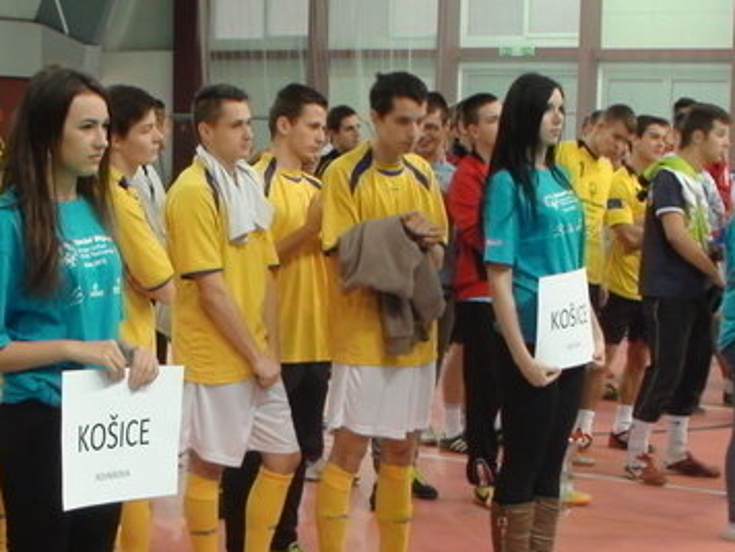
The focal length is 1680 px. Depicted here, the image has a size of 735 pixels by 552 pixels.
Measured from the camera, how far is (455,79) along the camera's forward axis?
76.6 ft

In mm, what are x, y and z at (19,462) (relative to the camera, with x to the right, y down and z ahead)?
(-787, 421, 3735)

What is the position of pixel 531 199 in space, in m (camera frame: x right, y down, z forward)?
(0.53, -0.25, 5.52)

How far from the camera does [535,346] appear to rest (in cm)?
548

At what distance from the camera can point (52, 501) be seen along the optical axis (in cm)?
372

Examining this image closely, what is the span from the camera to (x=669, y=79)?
22.2 meters

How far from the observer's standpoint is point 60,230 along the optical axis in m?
3.81

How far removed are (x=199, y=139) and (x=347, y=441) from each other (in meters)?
1.16

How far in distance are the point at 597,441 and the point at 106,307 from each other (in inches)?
230

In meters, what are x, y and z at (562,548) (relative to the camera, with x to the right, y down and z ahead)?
(0.79, 1.11, 6.91)

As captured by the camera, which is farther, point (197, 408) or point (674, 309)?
point (674, 309)

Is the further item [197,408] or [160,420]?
[197,408]

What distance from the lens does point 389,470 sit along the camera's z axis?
5807 mm

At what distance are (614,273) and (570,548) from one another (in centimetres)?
235

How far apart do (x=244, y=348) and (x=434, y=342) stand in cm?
74

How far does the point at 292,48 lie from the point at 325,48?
592mm

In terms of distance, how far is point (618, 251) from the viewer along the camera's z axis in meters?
8.91

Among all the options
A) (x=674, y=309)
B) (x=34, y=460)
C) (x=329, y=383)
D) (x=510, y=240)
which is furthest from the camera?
(x=674, y=309)

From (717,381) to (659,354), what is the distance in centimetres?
361

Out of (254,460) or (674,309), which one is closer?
(254,460)

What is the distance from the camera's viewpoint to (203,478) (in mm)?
5740

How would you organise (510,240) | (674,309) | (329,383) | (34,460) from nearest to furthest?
1. (34,460)
2. (510,240)
3. (329,383)
4. (674,309)

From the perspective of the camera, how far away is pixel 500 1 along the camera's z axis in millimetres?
23229
